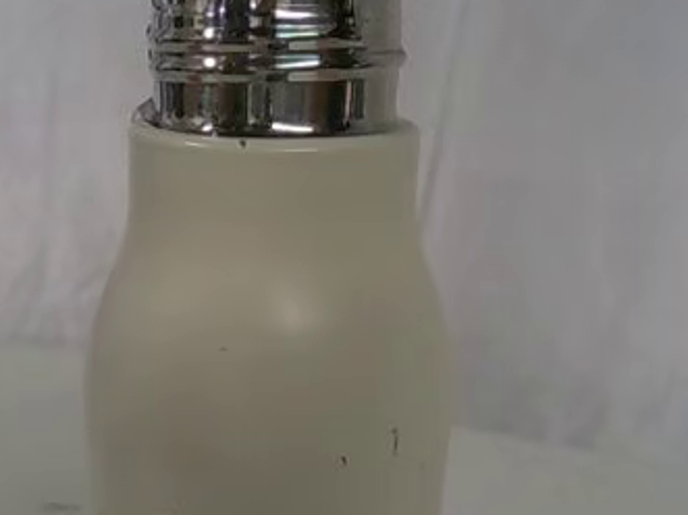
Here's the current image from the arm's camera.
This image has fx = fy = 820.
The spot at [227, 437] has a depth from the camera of 11.7 centimeters.
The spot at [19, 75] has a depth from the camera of 56.5 centimeters.
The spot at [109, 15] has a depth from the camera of 53.8 centimeters.
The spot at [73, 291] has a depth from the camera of 59.7 centimeters.
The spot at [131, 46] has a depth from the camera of 53.9 centimeters.
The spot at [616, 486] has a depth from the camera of 43.1 centimeters.
